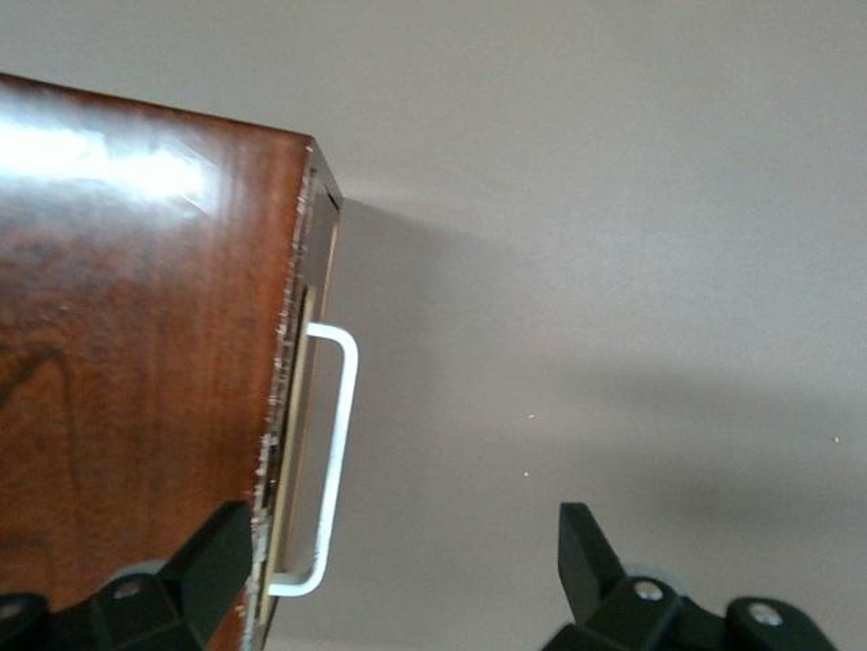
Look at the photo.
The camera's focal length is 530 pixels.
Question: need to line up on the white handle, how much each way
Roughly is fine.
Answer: It needs 8 cm to the left and 10 cm down.

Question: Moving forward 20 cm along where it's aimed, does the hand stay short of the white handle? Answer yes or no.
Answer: No.

